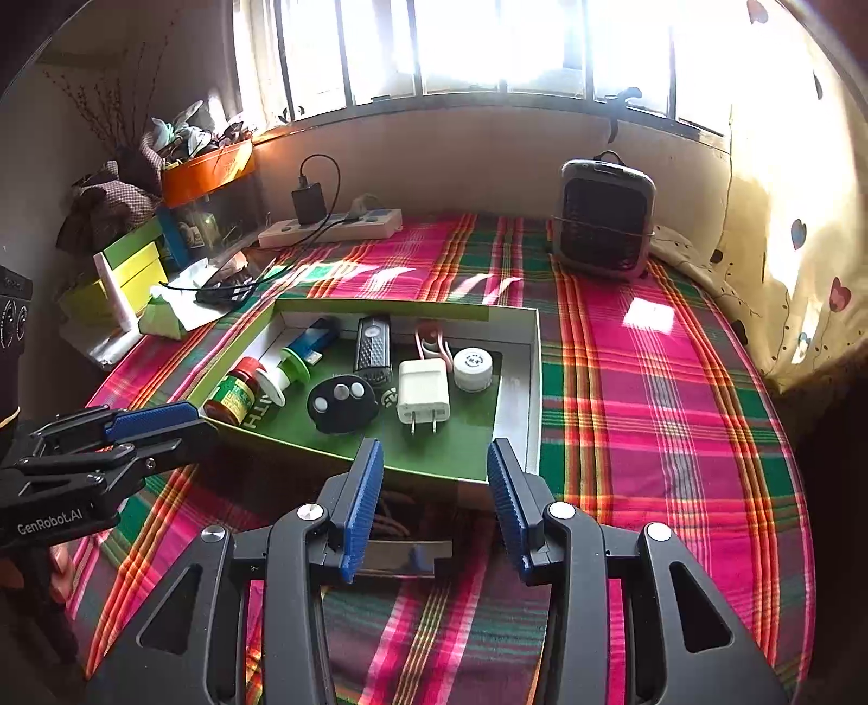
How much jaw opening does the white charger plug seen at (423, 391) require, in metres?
The white charger plug seen at (423, 391) is roughly 0.033 m across.
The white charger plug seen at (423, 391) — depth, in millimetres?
Seen from the camera, the white charger plug seen at (423, 391) lies at a depth of 211 mm.
